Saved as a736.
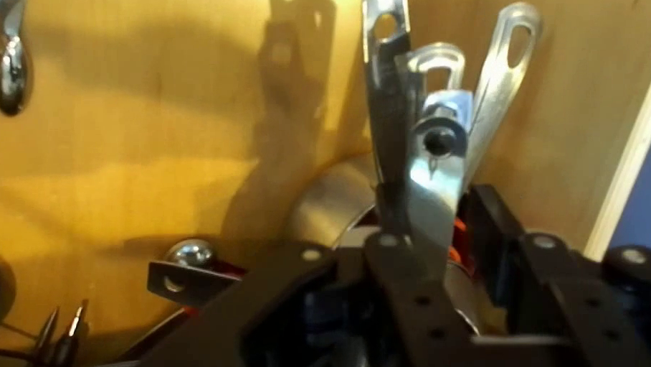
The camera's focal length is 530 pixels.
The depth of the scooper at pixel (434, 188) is 14.6 cm.
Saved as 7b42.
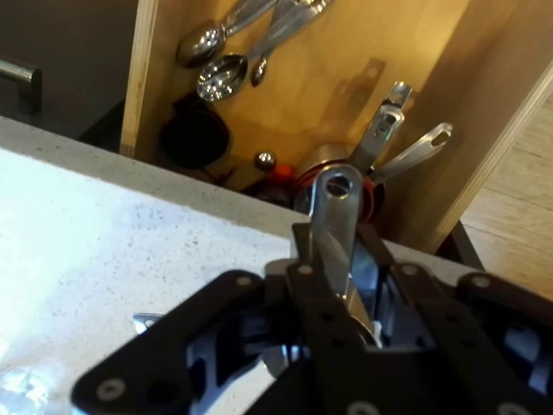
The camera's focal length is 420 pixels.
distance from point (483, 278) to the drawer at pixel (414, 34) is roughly 27.5 cm
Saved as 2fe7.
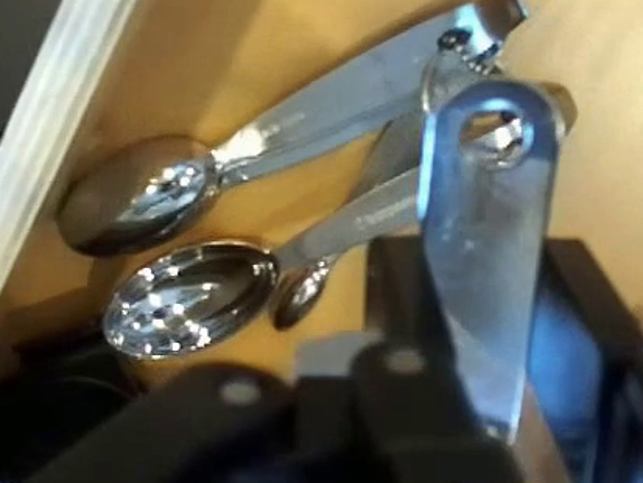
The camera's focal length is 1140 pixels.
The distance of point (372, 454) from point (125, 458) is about 2.3 cm.
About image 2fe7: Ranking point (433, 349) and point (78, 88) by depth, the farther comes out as point (78, 88).
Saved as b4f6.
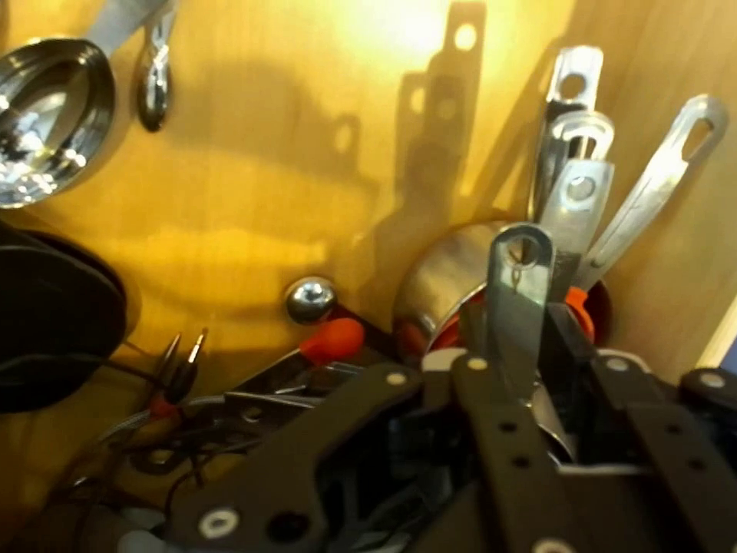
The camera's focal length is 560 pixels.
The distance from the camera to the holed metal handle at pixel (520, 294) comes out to 14.3 cm.
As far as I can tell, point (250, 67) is 17.8 cm from the camera.
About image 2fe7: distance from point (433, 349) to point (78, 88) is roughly 12.7 cm
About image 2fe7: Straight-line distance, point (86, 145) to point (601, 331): 19.1 cm.
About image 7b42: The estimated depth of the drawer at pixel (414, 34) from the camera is 34.4 cm.
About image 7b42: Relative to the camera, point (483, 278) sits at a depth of 12.5 cm.
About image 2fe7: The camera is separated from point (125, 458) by 10.8 cm.
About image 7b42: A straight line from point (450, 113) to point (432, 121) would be 1.5 cm long.
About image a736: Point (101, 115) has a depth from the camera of 17.7 cm.
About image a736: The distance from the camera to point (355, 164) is 22.0 cm.
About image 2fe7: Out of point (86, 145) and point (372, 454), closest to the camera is point (372, 454).
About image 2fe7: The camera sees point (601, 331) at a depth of 14.3 cm.
